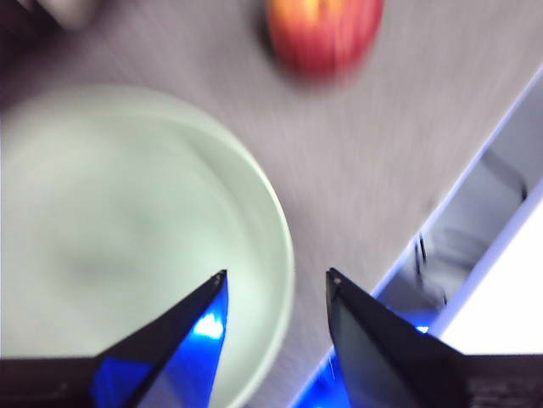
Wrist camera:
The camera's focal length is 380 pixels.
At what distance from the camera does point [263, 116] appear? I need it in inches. 10.6 in
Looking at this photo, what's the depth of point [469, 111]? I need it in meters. 0.282 m
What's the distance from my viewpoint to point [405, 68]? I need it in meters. 0.282 m
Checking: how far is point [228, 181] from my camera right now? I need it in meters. 0.246 m
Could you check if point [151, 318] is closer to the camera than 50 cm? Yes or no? yes
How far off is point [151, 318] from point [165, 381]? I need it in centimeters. 18.8 cm
